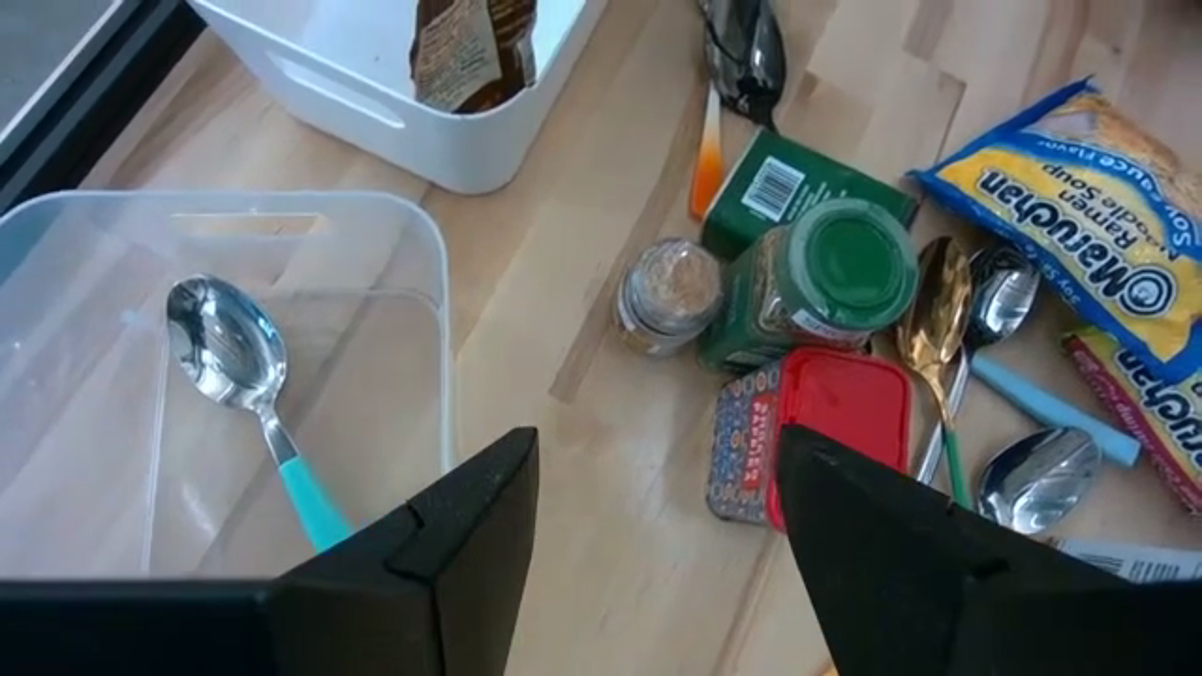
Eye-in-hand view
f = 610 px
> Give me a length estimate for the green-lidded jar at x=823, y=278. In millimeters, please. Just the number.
67
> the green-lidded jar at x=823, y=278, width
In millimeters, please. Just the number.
40
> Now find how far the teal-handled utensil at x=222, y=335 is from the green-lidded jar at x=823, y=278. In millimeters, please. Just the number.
225
